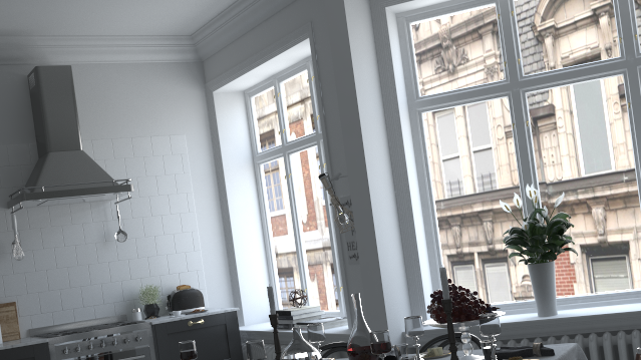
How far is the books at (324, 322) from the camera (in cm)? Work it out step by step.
Opposite edges: (296, 325), (347, 321)
Real span ≈ 37.5 cm
Span in pixels = √((347 - 296)² + (325 - 321)²) = 51 px
Focal length ≈ 890 px
Depth = focal length · real span / span in pixels = 890 · 37.5 / 51 = 654.4 cm
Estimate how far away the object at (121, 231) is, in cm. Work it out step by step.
Opposite edges: (119, 204), (119, 242)
Real span ≈ 31.1 cm
Span in pixels = 242 - 204 = 38 px
Depth = focal length · real span / span in pixels = 890 · 31.1 / 38 = 728.4 cm
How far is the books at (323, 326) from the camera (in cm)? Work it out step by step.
Opposite edges: (297, 326), (345, 324)
Real span ≈ 35.4 cm
Span in pixels = √((345 - 297)² + (326 - 324)²) = 48 px
Depth = focal length · real span / span in pixels = 890 · 35.4 / 48 = 656.4 cm
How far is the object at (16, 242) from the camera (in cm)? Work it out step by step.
Opposite edges: (15, 212), (16, 259)
Real span ≈ 36.4 cm
Span in pixels = √((16 - 15)² + (259 - 212)²) = 47 px
Depth = focal length · real span / span in pixels = 890 · 36.4 / 47 = 689.3 cm
